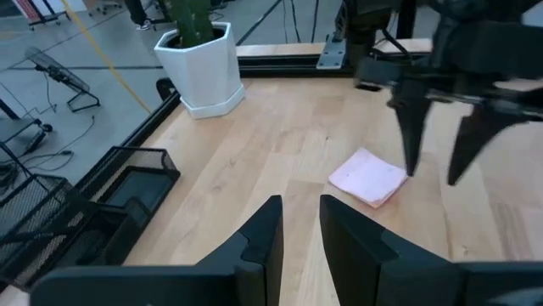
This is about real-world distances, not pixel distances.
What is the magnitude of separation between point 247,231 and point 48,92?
3.937 meters

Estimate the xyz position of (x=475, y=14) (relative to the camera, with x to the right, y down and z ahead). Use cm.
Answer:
(16.5, -11.5, 22.2)

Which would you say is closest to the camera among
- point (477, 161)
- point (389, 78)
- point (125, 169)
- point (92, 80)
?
point (389, 78)

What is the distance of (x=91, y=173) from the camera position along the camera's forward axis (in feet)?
1.391

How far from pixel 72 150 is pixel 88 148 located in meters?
0.142

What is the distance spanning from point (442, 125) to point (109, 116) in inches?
103.28

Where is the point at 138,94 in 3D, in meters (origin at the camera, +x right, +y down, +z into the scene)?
(-1.293, -0.584, 2.617)

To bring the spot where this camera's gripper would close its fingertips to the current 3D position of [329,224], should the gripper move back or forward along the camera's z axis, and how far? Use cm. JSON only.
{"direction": "back", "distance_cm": 1.9}

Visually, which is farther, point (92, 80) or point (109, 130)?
point (92, 80)

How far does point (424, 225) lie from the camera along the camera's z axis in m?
0.302

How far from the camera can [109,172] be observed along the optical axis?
442mm

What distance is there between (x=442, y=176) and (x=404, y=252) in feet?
1.113

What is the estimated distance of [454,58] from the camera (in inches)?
8.81

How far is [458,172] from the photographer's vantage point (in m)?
0.254

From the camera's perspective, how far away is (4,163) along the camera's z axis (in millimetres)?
2051

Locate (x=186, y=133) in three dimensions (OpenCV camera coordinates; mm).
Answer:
(-163, -41, 511)

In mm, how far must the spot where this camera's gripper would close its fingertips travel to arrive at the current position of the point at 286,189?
266

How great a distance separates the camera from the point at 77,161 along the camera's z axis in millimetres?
1990

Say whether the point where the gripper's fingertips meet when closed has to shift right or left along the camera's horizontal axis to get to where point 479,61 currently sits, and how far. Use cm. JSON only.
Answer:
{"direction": "right", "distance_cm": 13.4}

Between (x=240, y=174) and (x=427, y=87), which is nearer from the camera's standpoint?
(x=427, y=87)

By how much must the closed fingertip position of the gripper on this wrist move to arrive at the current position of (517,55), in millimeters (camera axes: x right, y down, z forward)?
(150, -85, 69)

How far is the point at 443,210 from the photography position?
311 millimetres

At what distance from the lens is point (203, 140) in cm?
48.6

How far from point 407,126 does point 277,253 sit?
0.728ft

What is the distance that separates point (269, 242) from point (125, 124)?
251.2 cm

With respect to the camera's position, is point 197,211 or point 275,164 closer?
point 197,211

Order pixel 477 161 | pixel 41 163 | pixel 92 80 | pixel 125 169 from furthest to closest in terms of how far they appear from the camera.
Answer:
pixel 92 80 → pixel 41 163 → pixel 125 169 → pixel 477 161
